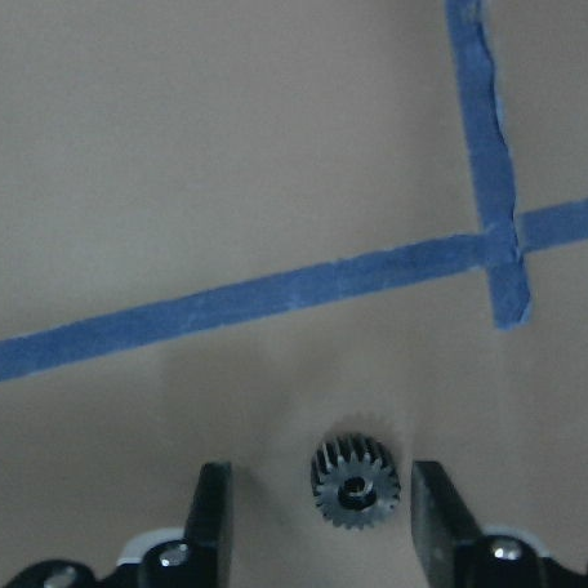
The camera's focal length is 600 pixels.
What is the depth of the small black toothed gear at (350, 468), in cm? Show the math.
Actual span ≈ 2.6 cm
Endpoints: (342, 436), (366, 525)
Span in pixels = sqrt((366 - 342)^2 + (525 - 436)^2) = 92 px
Depth = focal length * actual span / span in pixels = 600 * 2.6 / 92 = 17.0 cm
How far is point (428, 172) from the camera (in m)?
0.146
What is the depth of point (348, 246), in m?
0.151
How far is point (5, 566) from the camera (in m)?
0.176
